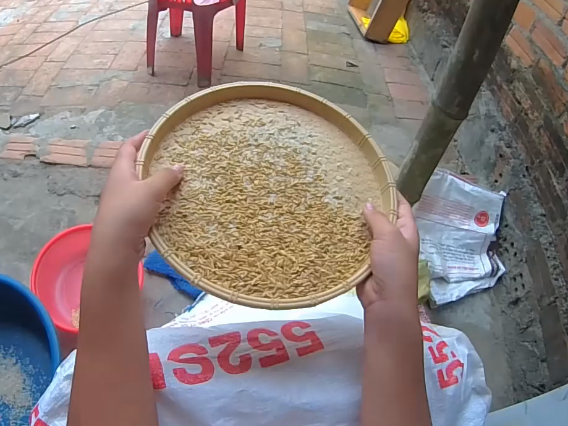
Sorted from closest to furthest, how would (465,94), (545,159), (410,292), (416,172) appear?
(410,292) → (465,94) → (416,172) → (545,159)

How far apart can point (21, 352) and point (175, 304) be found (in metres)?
0.392

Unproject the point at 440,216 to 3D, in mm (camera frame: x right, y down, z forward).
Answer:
(443, 13, 1010)

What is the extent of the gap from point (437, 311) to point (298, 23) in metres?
1.395

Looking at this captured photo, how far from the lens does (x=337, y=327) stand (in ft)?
1.423

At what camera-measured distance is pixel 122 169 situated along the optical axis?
13.09 inches

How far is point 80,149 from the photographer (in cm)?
96.0

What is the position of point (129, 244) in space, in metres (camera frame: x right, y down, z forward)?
(-0.126, 0.027, 0.295)

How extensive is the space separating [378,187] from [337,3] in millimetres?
1906

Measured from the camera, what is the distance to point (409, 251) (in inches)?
13.43

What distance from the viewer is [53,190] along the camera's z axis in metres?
0.899

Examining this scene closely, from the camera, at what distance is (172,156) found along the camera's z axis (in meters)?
0.391

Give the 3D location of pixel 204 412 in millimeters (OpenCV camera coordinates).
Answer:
(-71, 196, 331)

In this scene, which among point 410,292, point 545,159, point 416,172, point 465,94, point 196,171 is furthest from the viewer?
point 545,159

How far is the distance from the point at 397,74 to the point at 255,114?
1308 mm

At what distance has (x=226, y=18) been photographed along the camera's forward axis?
1.629 meters

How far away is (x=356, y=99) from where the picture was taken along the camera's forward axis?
1352 mm

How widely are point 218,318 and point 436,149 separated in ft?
1.817

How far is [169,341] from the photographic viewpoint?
0.396 metres

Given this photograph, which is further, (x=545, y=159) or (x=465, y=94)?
(x=545, y=159)

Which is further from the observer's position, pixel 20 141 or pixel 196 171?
pixel 20 141

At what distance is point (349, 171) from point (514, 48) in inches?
39.93

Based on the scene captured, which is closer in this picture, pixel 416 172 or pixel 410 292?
pixel 410 292
